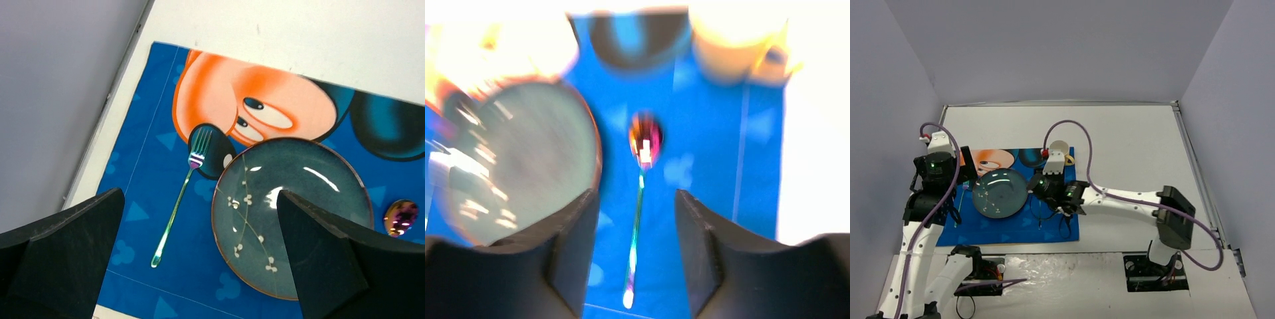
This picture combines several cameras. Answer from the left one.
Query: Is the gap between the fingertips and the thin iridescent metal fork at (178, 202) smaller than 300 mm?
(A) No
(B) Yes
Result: B
